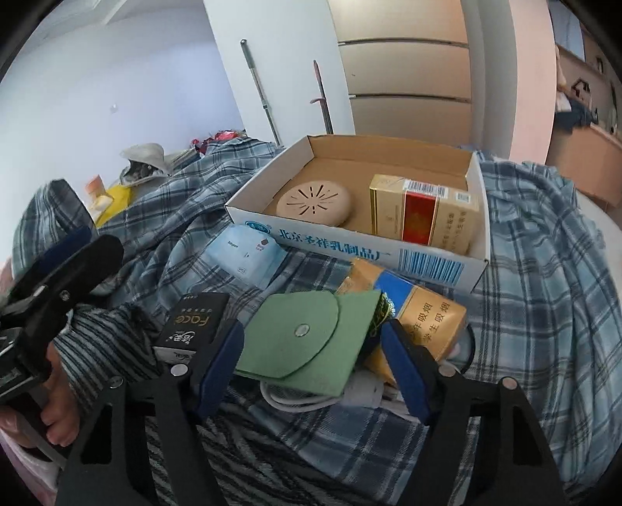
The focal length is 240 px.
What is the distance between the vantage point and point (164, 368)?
139 millimetres

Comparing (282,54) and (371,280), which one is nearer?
(371,280)

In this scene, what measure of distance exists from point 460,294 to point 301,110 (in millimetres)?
1618

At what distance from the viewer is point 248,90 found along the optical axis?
4.425ft

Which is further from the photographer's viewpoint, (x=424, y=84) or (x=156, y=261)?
(x=424, y=84)

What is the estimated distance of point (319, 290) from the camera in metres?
0.190

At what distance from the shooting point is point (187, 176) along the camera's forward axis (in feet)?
1.137

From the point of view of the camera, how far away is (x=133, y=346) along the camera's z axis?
0.471 feet

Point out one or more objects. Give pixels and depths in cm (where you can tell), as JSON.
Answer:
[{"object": "green pouch", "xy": [307, 339], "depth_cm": 12.2}, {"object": "white cable", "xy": [299, 408]}, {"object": "orange-and-blue carton", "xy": [420, 315], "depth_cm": 10.8}]

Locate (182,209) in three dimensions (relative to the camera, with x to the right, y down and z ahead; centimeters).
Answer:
(-17.9, -7.1, 29.6)

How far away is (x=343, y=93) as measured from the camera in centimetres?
121.9

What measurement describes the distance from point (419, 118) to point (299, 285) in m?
0.955

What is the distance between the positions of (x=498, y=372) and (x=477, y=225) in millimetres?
119

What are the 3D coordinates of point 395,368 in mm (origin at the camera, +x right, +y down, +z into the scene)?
(35, 45, 88)

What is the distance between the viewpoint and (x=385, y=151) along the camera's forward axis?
0.284 meters

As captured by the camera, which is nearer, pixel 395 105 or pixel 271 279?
pixel 271 279

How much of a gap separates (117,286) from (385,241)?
291mm

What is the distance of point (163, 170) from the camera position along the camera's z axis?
377mm
